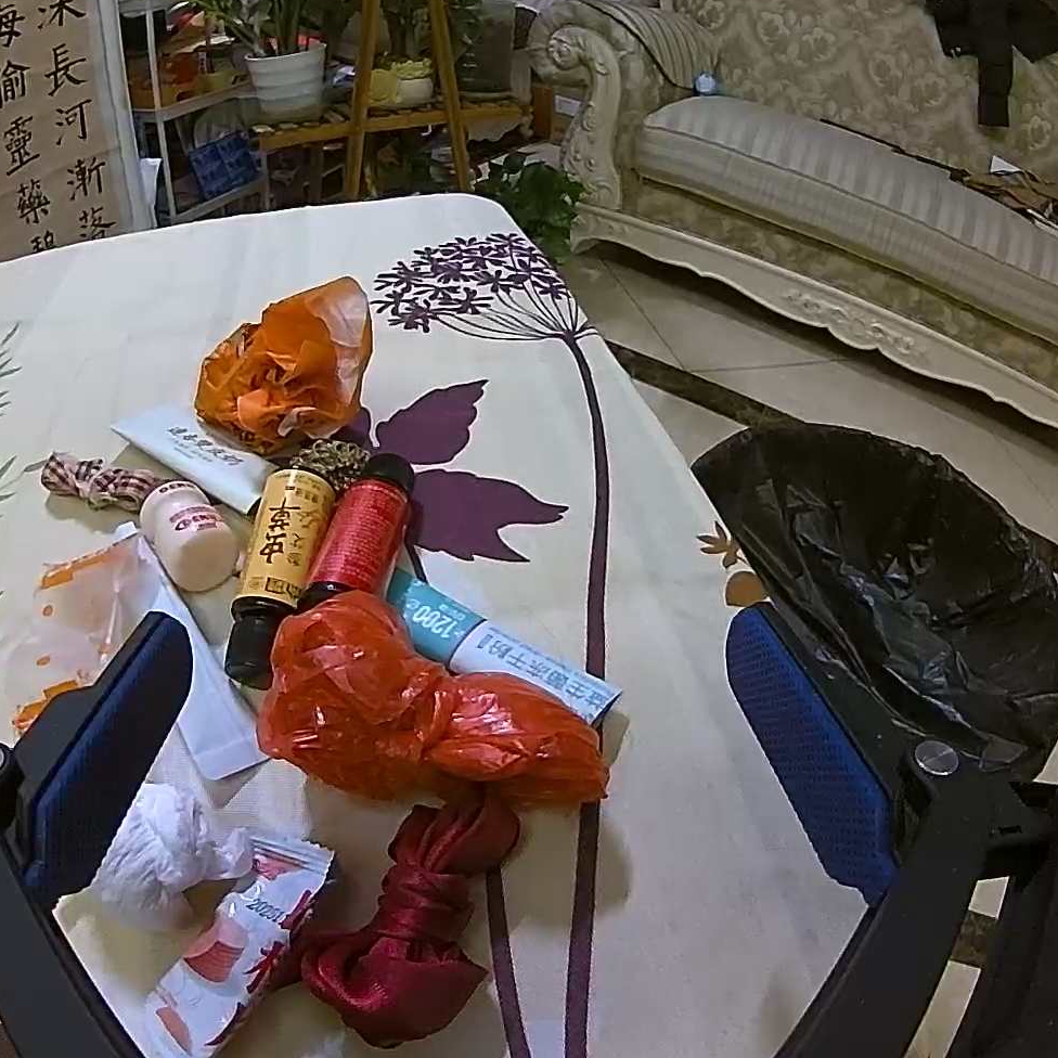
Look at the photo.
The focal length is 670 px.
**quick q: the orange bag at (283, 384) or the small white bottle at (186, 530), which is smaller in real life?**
the small white bottle

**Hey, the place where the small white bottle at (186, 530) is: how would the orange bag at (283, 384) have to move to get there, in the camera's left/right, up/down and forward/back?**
left 2.3cm, then down 4.7cm, then back 3.5cm

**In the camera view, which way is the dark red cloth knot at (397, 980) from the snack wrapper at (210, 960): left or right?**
right

